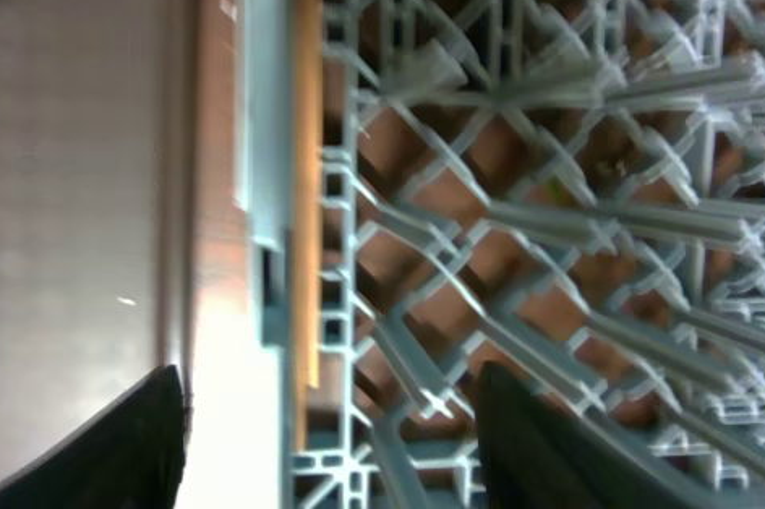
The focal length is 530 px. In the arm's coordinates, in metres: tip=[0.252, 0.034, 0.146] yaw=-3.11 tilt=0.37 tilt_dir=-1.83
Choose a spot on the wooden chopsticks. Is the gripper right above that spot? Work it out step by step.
Wooden chopsticks: at (308, 169)
Spot straight below the gripper: (294, 315)
Gap right in the picture ≈ 0.009 m
Gap up in the picture ≈ 0.045 m
Picture right, in the arm's axes = (cos(yaw), sin(yaw)) = (cos(-3.11), sin(-3.11)) = (-1.000, -0.032)
Picture up, in the arm's axes = (-sin(yaw), cos(yaw)) = (0.032, -1.000)
Move = gap right × picture right + gap up × picture up = 0.009 × (-1.000, -0.032) + 0.045 × (0.032, -1.000) = (-0.008, -0.045) m
New position = tip + move = (0.252, 0.034) + (-0.008, -0.045) = (0.244, -0.011) m
Distance to move = √((-0.008)² + (-0.045)²) = 0.046 m
Lined up (within 0.02 m)? 0.046 ≥ 0.02, so no
